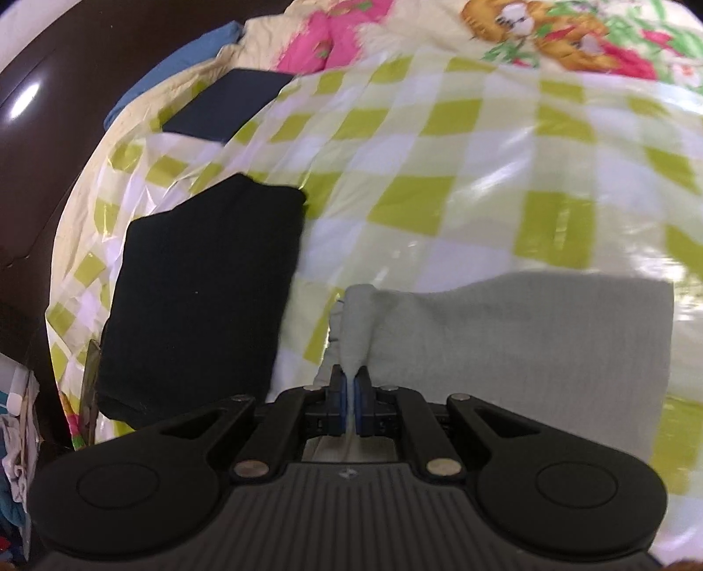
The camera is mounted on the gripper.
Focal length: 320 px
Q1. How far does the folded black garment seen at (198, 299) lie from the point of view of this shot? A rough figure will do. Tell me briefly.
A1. Maybe 0.24 meters.

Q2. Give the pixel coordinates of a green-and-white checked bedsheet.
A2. (440, 185)

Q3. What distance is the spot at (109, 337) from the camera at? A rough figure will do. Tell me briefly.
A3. Roughly 0.26 meters.

